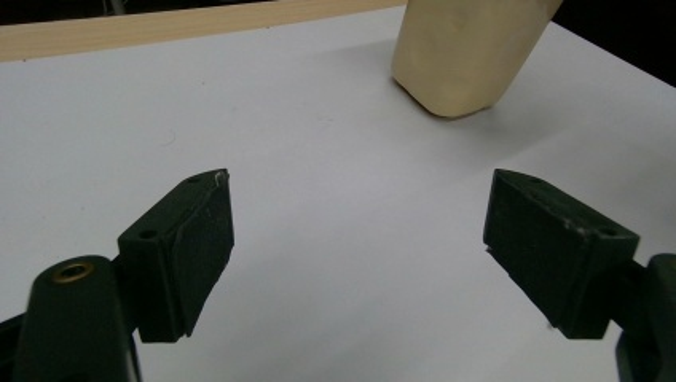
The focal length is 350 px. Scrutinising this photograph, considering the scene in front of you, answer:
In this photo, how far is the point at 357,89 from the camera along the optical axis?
299 millimetres

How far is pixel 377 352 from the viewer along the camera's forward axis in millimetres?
162

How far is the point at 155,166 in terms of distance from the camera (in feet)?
0.70

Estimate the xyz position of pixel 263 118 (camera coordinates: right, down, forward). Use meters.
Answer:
(-0.055, -0.054, 0.257)

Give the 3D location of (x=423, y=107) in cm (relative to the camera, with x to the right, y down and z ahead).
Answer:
(7.3, -7.2, 29.8)

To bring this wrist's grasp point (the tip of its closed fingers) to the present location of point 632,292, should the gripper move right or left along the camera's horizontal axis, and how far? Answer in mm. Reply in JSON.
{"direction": "right", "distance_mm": 54}

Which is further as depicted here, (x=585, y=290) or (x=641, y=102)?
(x=641, y=102)

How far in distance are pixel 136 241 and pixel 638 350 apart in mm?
99

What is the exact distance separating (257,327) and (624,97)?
1.420ft

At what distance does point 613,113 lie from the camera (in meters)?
0.34

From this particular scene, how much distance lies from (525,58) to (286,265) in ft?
0.79

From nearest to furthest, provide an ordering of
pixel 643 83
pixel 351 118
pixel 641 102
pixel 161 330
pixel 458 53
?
pixel 161 330 < pixel 458 53 < pixel 351 118 < pixel 641 102 < pixel 643 83

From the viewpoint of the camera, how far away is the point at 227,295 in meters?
0.17

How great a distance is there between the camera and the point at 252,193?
21.1 centimetres

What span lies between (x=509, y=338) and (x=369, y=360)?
0.248ft

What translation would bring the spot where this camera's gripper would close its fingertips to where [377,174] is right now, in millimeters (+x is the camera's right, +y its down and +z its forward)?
(22, -7, 129)

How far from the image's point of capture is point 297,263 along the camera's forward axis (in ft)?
0.61

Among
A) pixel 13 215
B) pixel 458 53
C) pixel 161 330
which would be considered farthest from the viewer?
pixel 458 53

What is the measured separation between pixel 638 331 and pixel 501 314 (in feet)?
0.42

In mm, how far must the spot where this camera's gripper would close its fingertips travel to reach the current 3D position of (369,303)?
94

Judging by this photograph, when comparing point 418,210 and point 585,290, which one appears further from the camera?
point 418,210

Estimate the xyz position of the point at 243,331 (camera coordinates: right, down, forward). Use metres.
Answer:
(-0.044, 0.065, 0.159)

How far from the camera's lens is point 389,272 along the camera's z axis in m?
0.19

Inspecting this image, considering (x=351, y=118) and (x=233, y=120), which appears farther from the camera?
(x=351, y=118)

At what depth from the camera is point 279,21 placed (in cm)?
39.8

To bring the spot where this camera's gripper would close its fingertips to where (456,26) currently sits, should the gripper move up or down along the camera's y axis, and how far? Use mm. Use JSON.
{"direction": "up", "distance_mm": 108}

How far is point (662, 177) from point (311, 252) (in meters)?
0.30
